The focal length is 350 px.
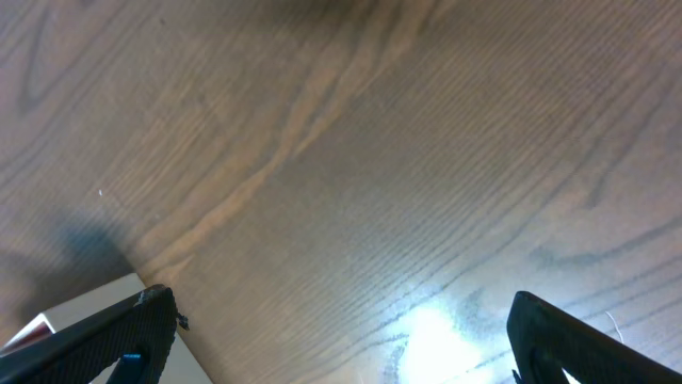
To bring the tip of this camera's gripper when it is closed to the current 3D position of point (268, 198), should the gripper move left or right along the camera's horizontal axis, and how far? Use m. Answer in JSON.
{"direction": "left", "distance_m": 0.062}

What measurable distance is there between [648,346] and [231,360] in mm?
349

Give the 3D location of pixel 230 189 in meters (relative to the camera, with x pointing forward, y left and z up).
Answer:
(0.318, 0.099, 0.001)

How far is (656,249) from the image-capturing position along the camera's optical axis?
0.243 meters

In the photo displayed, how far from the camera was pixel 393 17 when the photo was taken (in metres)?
0.266

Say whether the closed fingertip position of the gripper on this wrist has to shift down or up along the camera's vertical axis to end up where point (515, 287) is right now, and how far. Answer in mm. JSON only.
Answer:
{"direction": "down", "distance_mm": 41}

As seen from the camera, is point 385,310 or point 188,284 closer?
point 385,310

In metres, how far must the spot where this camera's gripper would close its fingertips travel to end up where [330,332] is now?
0.236

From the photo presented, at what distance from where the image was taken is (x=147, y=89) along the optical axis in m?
0.327

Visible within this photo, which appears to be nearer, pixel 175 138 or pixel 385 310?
pixel 385 310

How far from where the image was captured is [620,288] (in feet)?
0.823

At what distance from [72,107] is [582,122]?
1.508 feet

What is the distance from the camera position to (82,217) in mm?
365

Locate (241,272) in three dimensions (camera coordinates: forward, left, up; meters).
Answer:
(0.327, 0.091, -0.077)

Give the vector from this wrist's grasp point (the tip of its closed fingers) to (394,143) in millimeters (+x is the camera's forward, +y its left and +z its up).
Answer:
(183, -46, 73)

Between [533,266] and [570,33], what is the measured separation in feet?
0.557

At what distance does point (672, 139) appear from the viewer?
9.15 inches

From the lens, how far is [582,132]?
0.803ft

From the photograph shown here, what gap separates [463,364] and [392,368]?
0.195 feet

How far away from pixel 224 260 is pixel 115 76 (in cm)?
20.9

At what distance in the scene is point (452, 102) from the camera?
0.865 feet

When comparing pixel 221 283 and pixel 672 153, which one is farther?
pixel 221 283

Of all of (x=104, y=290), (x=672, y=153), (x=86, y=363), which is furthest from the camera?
(x=104, y=290)

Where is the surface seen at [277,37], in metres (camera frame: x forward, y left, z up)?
(0.290, 0.051, 0.128)

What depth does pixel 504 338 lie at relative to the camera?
276 millimetres

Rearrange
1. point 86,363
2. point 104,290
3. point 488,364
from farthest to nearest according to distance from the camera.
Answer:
point 104,290 → point 488,364 → point 86,363

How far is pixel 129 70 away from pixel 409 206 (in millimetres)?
292
